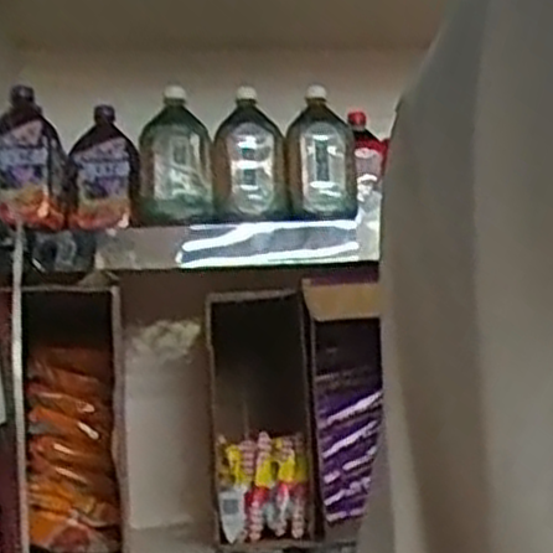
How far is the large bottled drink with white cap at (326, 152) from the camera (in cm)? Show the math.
Edge pixels: (317, 84), (324, 220)
Real size ≈ 19.4 cm
Apparent size = √((324 - 317)² + (220 - 84)²) = 136 px
Focal length ≈ 980 px
Depth = focal length × real size / apparent size = 980 × 19.4 / 136 = 139.8 cm
